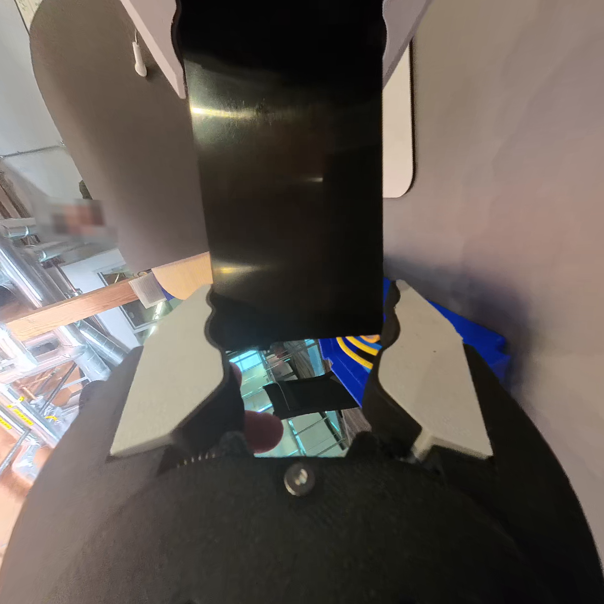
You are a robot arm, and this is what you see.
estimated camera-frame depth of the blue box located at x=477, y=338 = 26 centimetres
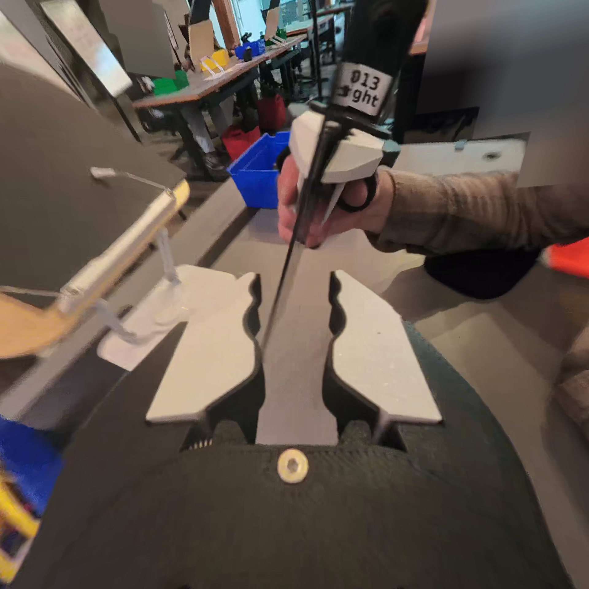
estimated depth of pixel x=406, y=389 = 7 centimetres
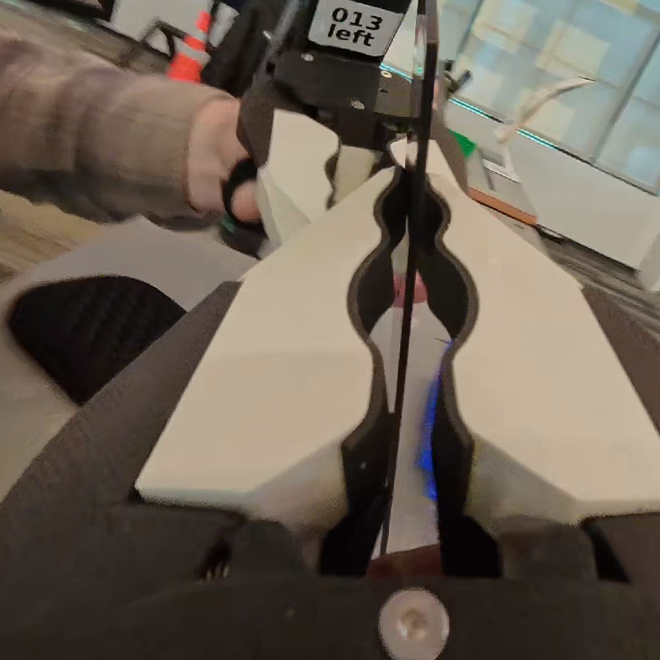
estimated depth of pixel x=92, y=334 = 47 centimetres
